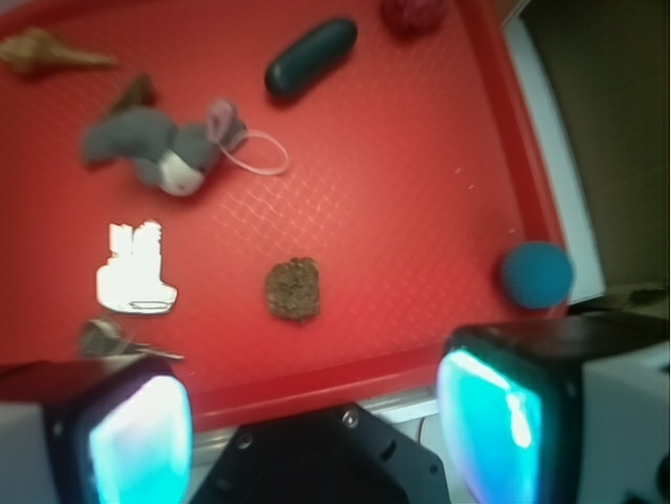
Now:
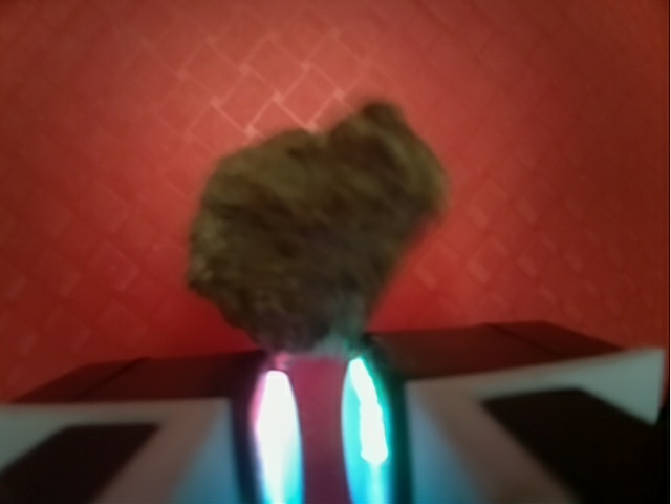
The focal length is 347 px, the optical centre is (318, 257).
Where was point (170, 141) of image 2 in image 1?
[242, 261]
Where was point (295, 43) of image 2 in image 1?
[279, 227]
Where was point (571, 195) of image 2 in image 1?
[379, 263]
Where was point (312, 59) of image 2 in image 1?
[285, 231]
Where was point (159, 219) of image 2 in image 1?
[241, 286]
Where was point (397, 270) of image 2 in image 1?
[319, 295]
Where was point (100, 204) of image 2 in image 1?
[221, 283]
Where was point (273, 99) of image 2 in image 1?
[273, 245]
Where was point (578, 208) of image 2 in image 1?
[382, 267]
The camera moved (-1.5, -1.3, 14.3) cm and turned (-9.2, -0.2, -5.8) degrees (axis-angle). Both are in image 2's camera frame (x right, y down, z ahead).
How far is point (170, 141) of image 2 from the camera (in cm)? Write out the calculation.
Same point in image 1: (242, 261)
Lens distortion: small
With the camera's turn undone = (242, 261) rotated by (9.2, 0.2, 5.8) degrees = (245, 197)
Shift in x = 245 − 170 = 75 px
Pixels from centre = 245 − 318 = -73 px
Depth = (focal length × move right − pixels from centre × move ahead) ÷ shift = (347 × (-1.5) − (-73) × 14.3) ÷ 75 = (-520.5 − (-1043.9)) ÷ 75 = 523.4 ÷ 75 = 7.0 cm
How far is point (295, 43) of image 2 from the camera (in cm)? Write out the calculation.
Same point in image 1: (279, 227)
Lens distortion: small
With the camera's turn undone = (279, 227) rotated by (9.2, 0.2, 5.8) degrees = (285, 166)
Shift in y = 166 − 43 = 123 px
Pixels from centre = 166 − 257 = -91 px
Depth = (focal length × move down − pixels from centre × move ahead) ÷ shift = (347 × (-1.3) − (-91) × 14.3) ÷ 123 = (-451.1 − (-1301.3)) ÷ 123 = 850.2 ÷ 123 = 6.9 cm
